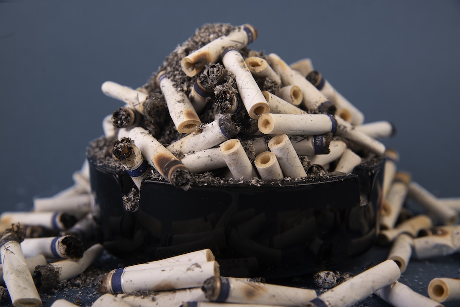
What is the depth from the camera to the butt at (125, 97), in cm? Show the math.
Opposite edges: (101, 84), (143, 105)
Real size across the line of sight ~ 2.0 cm
Size in pixels = sqrt((143 - 101)**2 + (105 - 84)**2) = 47 px
Focal length ~ 840 px
Distance = focal length * real size / size in pixels = 840 * 2.0 / 47 = 35.7 cm
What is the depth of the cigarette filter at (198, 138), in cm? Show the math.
Opposite edges: (174, 155), (235, 122)
Real size across the line of sight ~ 2.6 cm
Size in pixels = sqrt((235 - 174)**2 + (155 - 122)**2) = 69 px
Distance = focal length * real size / size in pixels = 840 * 2.6 / 69 = 31.7 cm
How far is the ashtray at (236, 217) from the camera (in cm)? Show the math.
Opposite edges: (94, 215), (379, 219)
Real size across the line of sight ~ 11.7 cm
Size in pixels = sqrt((379 - 94)**2 + (219 - 215)**2) = 285 px
Distance = focal length * real size / size in pixels = 840 * 11.7 / 285 = 34.5 cm
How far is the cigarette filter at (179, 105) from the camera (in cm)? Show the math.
Opposite edges: (161, 71), (192, 132)
Real size across the line of sight ~ 2.5 cm
Size in pixels = sqrt((192 - 161)**2 + (132 - 71)**2) = 68 px
Distance = focal length * real size / size in pixels = 840 * 2.5 / 68 = 30.9 cm
